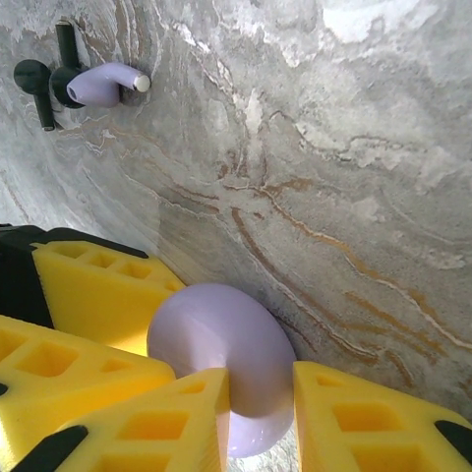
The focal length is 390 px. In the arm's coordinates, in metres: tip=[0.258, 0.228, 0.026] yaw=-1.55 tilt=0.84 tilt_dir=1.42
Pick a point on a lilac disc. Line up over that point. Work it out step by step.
Lilac disc: pixel (209, 324)
Spot straight below the gripper: (260, 381)
Offset right in the picture ≈ -0.013 m
Offset up in the picture ≈ 0.012 m
Picture right, in the arm's axes = (cos(yaw), sin(yaw)) = (cos(-1.55), sin(-1.55)) = (0.021, -1.000)
Picture up, in the arm's axes = (-sin(yaw), cos(yaw)) = (1.000, 0.021)
Move = offset right · picture right + offset up · picture up = -0.013 · (0.021, -1.000) + 0.012 · (1.000, 0.021) = (0.012, 0.013) m
Goal = tip + move = (0.258, 0.228) + (0.012, 0.013) = (0.270, 0.241) m
Distance to move = √(0.012² + 0.013²) = 0.018 m
Lined up already (within 0.02 m)? 0.018 < 0.02, so yes
